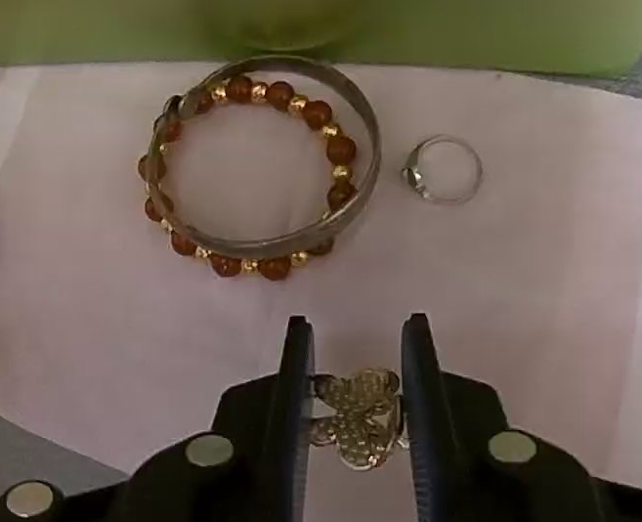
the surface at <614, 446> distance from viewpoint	13 centimetres
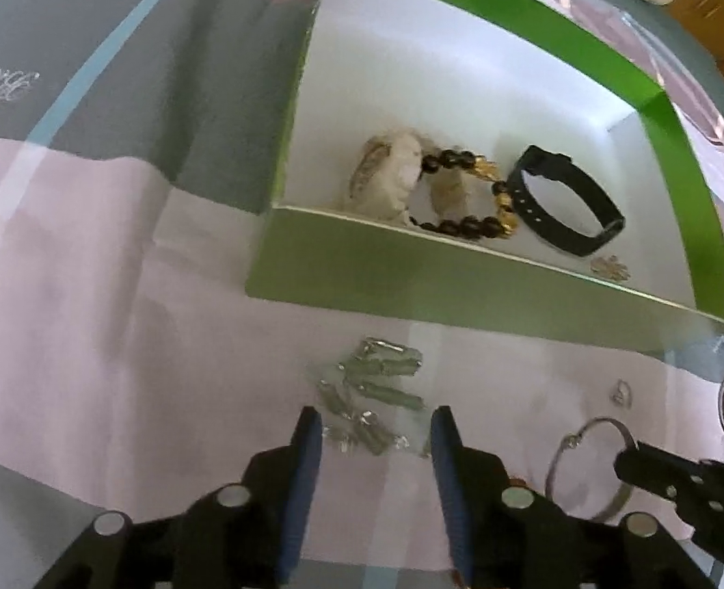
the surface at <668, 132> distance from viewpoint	24 centimetres
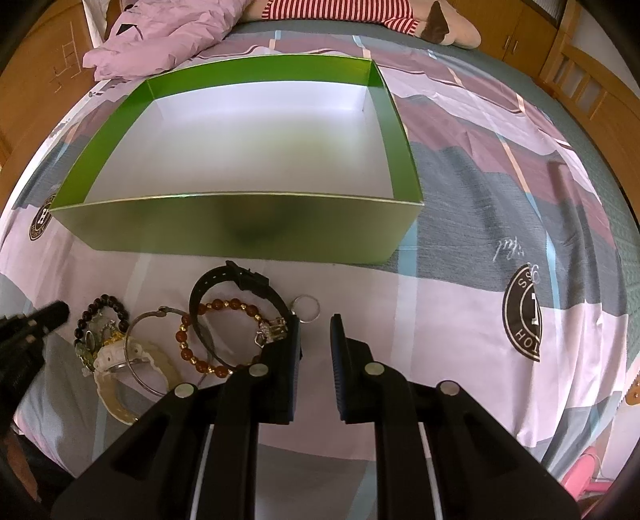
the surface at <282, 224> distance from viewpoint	13 centimetres
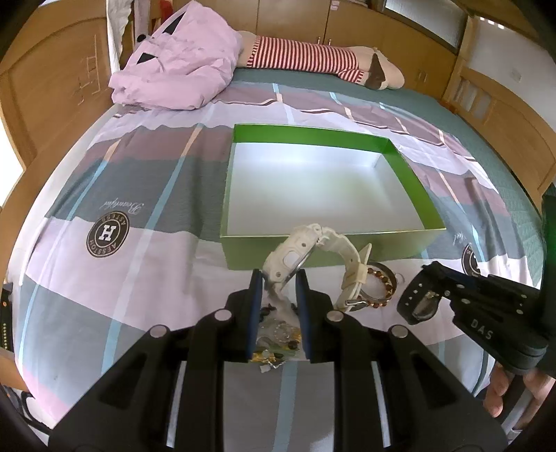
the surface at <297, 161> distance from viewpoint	36 centimetres
